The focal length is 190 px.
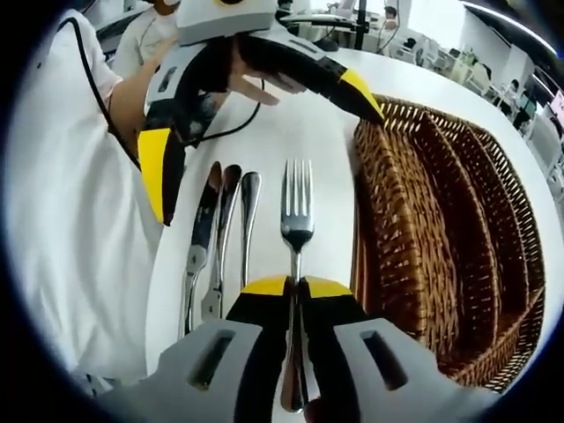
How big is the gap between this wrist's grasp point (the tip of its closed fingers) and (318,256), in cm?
1.8

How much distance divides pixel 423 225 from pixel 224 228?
172 millimetres

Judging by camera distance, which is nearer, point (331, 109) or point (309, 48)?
point (309, 48)

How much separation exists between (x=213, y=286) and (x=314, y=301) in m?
0.08

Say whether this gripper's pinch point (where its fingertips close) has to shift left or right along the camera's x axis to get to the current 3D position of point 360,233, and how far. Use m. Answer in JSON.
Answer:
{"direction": "right", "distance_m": 0.044}

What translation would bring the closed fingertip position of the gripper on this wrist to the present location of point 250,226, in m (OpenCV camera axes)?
(-0.043, -0.035, 0.016)

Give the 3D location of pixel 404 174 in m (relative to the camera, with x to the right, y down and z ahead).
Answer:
(0.116, -0.028, 0.162)

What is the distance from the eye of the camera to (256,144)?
0.20m

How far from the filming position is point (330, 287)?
0.09 metres

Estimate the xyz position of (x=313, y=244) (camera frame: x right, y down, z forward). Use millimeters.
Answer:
(17, 32, 136)

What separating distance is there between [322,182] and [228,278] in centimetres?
11.2

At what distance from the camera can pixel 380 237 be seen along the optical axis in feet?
0.41

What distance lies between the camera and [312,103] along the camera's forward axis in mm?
243

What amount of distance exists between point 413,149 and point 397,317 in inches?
7.14

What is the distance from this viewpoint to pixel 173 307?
0.345ft

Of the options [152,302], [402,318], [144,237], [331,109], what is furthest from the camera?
[331,109]

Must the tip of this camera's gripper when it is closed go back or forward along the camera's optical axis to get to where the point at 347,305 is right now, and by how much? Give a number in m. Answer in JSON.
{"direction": "back", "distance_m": 0.052}

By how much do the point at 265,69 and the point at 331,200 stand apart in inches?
5.27

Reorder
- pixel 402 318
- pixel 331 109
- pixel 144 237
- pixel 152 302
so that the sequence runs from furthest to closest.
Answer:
1. pixel 331 109
2. pixel 144 237
3. pixel 152 302
4. pixel 402 318

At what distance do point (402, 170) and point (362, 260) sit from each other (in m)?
0.10

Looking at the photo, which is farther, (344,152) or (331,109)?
(331,109)

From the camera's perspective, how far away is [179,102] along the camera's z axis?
0.09 metres

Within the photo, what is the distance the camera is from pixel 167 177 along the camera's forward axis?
0.282 feet

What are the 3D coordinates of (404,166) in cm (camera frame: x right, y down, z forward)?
(11.9, -3.6, 16.7)

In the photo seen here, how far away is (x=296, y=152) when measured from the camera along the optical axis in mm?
187

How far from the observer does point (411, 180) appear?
15.9 centimetres
